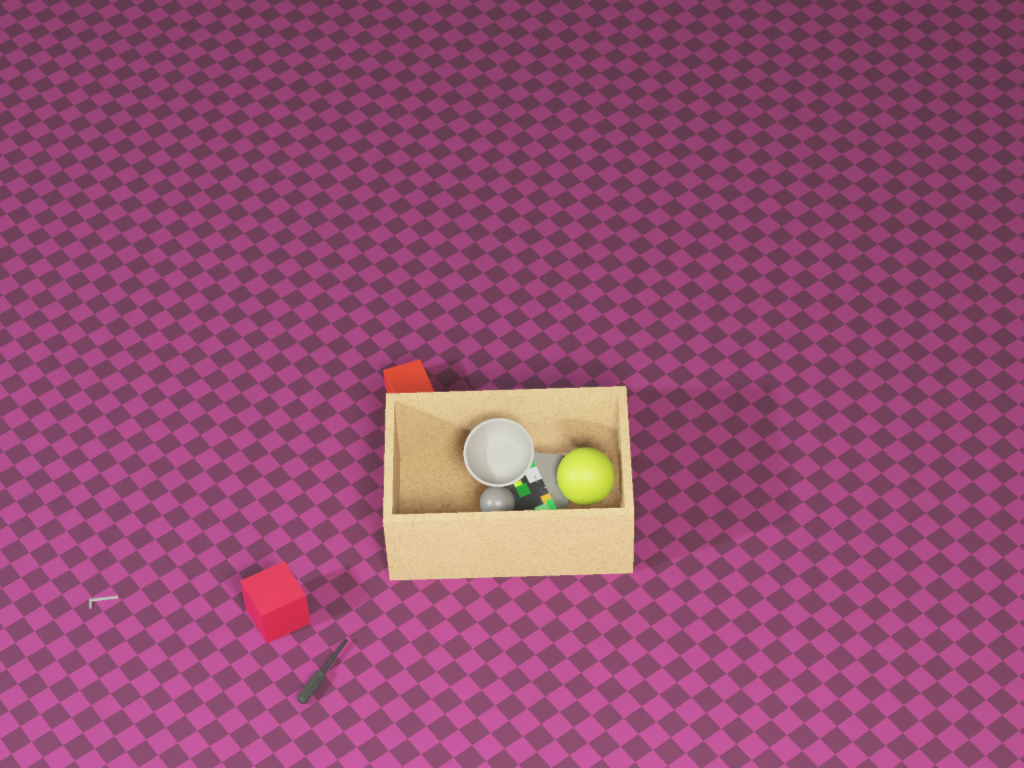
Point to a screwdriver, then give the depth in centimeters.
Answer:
(318,677), 278.9 centimeters

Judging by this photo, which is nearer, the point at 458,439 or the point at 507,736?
the point at 507,736

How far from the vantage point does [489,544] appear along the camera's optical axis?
2.84 meters

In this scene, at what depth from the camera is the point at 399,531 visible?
2.82 meters

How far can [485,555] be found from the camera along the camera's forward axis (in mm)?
2858

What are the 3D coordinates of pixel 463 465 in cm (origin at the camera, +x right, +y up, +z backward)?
(-6.2, -10.4, -300.4)

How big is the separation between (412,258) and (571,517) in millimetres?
592

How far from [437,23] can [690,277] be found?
0.64 meters

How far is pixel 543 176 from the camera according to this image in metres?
3.34

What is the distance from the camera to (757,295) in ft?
10.44

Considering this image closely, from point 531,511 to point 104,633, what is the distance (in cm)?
54.3

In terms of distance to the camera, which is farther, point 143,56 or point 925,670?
point 143,56

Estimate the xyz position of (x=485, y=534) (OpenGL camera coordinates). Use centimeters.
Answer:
(-3.2, -18.1, -282.6)

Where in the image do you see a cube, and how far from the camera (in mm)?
[275, 602], 2806 mm

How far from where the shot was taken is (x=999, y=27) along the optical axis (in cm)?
351.9

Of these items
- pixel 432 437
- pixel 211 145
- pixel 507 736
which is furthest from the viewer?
pixel 211 145

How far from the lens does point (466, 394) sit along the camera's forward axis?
292.8cm

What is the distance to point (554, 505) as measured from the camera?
2.88m

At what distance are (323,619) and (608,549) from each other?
35.8 cm
